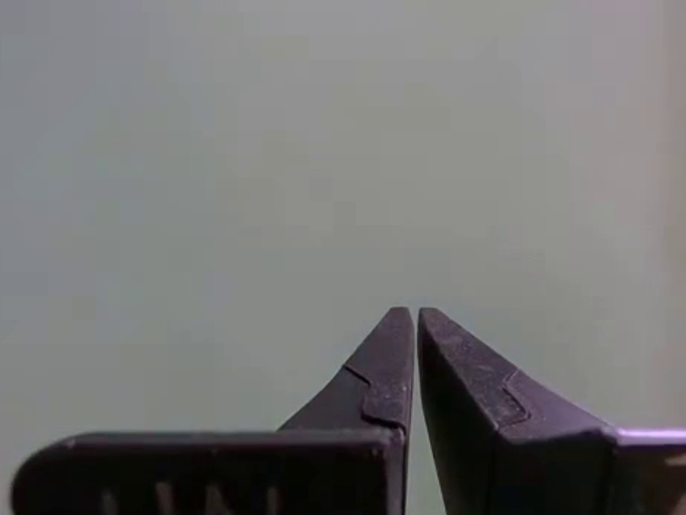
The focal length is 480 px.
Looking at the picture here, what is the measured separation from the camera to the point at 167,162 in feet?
0.591

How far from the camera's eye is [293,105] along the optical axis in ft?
0.592

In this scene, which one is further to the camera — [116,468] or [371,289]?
[371,289]

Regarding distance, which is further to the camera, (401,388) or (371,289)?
(371,289)

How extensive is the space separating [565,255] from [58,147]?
18.7 cm

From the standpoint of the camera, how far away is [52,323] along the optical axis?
0.561 feet

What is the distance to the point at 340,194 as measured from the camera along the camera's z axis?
0.171 metres

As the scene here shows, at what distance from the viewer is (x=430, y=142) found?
0.172m

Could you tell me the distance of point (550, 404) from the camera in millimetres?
63

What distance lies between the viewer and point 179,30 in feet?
0.630

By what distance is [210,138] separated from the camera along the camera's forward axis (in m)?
0.181

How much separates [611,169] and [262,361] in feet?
0.451

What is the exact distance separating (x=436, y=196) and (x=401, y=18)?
0.074 m

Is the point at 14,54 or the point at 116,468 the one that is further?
the point at 14,54

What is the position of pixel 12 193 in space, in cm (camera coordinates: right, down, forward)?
(-12.0, -2.3, 18.3)

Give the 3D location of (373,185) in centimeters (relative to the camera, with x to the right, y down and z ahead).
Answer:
(1.1, -2.5, 17.0)

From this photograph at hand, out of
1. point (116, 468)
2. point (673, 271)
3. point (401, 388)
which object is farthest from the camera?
point (673, 271)

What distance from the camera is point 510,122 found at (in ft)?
0.560

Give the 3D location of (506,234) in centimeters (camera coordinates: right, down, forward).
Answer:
(5.6, -0.8, 16.2)

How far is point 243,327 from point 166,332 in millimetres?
26

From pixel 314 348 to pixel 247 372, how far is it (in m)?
0.023

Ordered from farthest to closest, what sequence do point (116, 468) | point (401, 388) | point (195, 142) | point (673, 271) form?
point (195, 142)
point (673, 271)
point (401, 388)
point (116, 468)

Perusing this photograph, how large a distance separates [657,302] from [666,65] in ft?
0.295
